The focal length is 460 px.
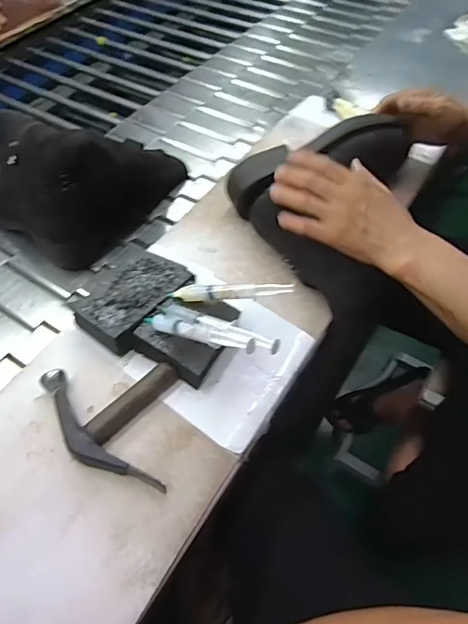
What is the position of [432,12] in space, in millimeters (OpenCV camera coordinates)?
(455, -701, 1218)

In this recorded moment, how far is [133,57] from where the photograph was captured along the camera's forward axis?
1134 mm

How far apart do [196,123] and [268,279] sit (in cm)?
47.8

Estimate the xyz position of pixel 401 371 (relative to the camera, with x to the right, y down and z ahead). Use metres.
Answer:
(0.450, 0.174, 1.325)

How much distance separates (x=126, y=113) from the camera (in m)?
0.929

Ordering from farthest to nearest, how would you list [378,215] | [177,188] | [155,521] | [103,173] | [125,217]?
[177,188] > [125,217] > [103,173] > [378,215] > [155,521]

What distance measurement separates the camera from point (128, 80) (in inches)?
41.00

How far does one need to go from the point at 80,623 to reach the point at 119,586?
0.041 metres

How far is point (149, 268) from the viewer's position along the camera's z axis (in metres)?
0.551

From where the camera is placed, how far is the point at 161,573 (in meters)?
0.374

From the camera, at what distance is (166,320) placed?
0.486 meters

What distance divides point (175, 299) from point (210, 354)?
0.257ft

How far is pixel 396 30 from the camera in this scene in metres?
1.153

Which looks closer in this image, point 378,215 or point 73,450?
point 73,450

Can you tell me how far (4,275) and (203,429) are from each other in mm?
396

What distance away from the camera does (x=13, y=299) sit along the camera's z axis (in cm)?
61.4

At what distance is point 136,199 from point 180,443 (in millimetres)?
403

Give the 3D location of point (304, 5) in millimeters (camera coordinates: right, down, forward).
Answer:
(169, -790, 1304)

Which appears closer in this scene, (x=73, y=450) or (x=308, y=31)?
(x=73, y=450)

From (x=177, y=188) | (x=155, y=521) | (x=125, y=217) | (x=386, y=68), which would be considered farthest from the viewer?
(x=386, y=68)

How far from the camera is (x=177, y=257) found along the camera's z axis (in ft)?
1.983

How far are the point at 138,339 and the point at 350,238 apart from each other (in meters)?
0.262
